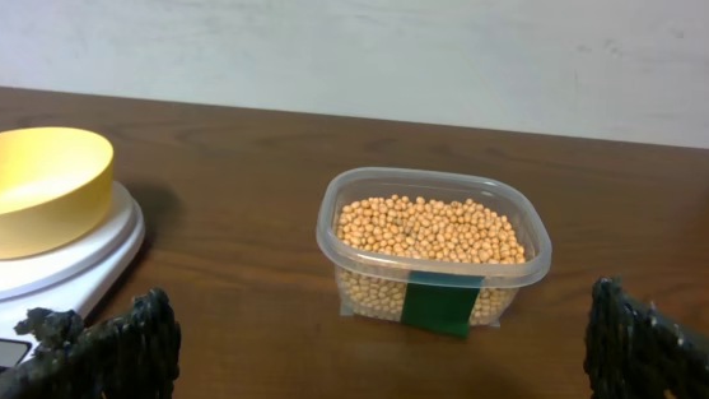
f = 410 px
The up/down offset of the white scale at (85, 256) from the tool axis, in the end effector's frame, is 9.1 cm down.
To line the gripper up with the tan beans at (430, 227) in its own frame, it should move 4.1 cm to the right and 8.7 cm down.
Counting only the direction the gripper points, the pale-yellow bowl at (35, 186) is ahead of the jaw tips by 21.9 cm.
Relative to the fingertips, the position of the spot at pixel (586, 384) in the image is lower.
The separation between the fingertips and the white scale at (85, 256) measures 27.3 cm.
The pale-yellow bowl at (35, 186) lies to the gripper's left.
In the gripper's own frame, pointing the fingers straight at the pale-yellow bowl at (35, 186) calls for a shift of 26.9 cm to the left and 6.5 cm down.
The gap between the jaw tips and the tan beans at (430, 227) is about 22.0 cm.
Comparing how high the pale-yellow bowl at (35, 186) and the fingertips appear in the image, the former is higher.
